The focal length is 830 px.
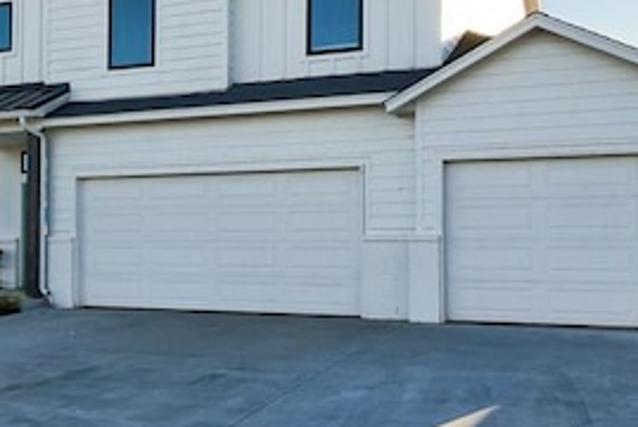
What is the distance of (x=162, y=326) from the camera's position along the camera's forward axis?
11.9 metres

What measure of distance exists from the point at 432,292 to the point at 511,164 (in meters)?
2.09

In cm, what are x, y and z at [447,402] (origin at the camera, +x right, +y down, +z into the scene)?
(105, 155, 722)

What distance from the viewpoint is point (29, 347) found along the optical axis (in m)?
10.2

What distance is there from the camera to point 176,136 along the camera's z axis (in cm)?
1368

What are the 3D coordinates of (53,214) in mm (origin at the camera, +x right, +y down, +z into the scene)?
(-4748, 15, 14497)

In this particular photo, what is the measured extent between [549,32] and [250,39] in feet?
17.0

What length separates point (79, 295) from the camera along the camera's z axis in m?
14.3

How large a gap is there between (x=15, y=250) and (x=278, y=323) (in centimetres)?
683

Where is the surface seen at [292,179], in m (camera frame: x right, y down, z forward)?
(-0.43, -0.56, 13.12)

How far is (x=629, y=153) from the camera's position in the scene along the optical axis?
36.2ft

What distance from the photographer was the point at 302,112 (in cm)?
1289

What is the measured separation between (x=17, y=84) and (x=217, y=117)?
5.14 metres

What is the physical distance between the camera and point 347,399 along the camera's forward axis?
24.0ft

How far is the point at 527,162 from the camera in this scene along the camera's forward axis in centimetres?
1160

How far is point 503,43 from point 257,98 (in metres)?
3.95

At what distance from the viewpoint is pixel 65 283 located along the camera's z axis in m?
14.3
